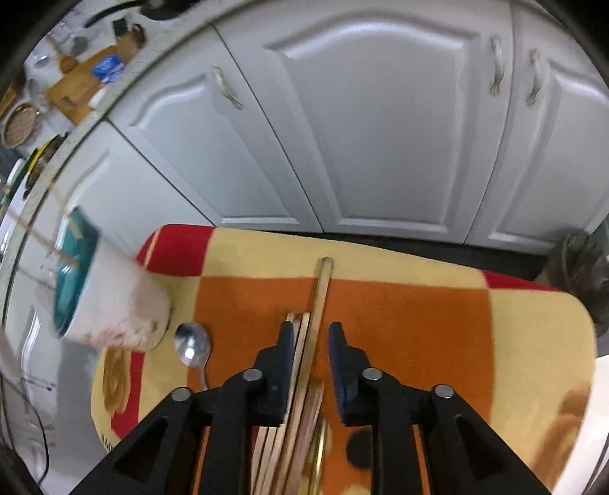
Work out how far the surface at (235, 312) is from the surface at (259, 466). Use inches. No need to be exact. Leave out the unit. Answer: 5
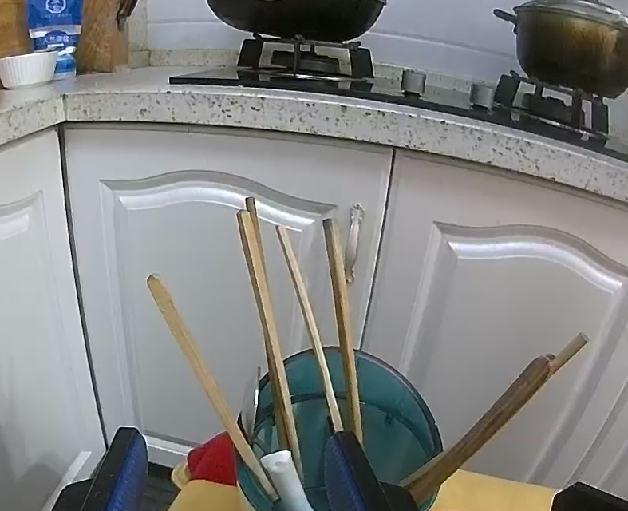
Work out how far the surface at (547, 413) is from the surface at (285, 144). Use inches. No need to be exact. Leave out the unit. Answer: 22
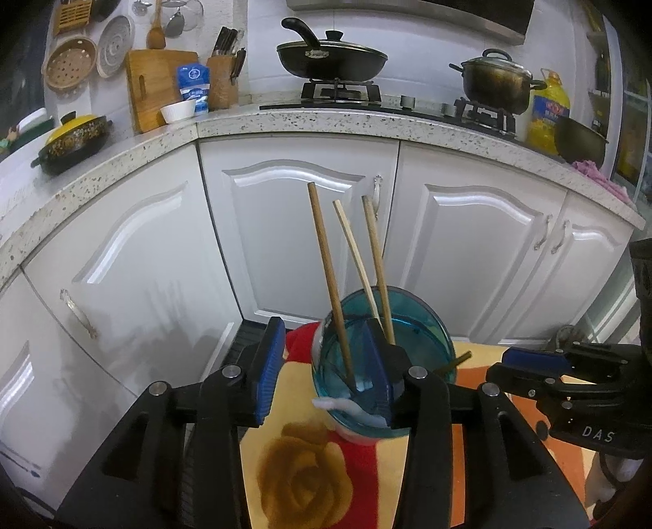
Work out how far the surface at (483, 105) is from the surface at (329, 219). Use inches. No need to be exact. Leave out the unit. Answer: 22
